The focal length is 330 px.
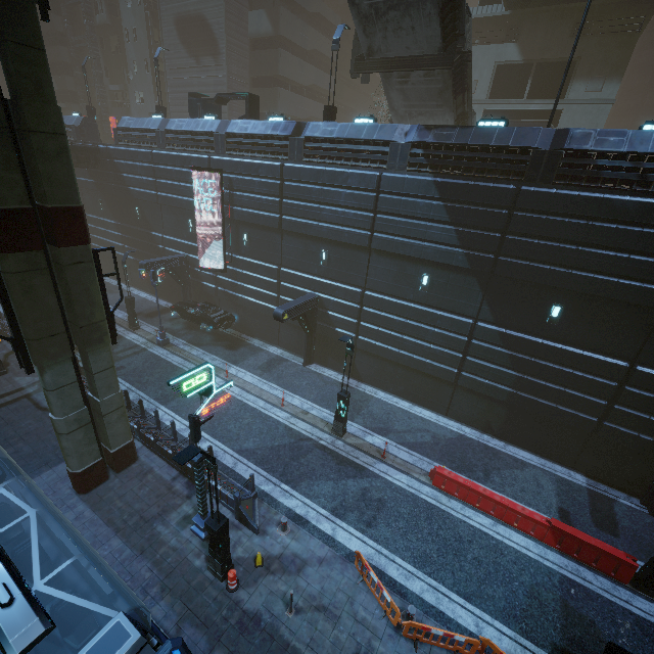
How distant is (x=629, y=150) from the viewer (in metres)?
11.5

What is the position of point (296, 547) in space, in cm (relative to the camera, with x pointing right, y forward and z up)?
(-104, 1130, -761)

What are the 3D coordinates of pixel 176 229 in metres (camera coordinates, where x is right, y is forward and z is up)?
(-11.70, 25.38, 7.57)

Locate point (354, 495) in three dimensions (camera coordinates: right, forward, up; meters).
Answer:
(1.11, 13.34, -6.86)

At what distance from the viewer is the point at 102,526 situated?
11.3 m

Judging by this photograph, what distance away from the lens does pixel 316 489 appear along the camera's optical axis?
13.4 meters

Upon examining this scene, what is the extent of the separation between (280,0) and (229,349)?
109ft

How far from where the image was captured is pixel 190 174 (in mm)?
22359

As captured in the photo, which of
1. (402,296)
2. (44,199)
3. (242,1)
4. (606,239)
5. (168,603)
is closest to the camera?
(44,199)

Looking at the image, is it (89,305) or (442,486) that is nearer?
(89,305)

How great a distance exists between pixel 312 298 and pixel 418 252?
661cm

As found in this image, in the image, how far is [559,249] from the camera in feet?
42.8

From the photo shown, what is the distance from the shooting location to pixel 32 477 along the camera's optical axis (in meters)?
12.7

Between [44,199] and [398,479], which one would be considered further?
[398,479]

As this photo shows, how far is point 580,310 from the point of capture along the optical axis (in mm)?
13492

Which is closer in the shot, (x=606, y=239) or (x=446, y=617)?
(x=446, y=617)

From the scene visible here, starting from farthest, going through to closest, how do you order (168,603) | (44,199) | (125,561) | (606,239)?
(606,239), (125,561), (168,603), (44,199)

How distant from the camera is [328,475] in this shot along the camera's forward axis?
14.1 metres

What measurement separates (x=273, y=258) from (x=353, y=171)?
755 cm

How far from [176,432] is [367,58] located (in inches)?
839

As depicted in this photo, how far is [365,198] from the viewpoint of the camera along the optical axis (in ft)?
54.2

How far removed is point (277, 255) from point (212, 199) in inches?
250

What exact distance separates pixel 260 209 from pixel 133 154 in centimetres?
1289
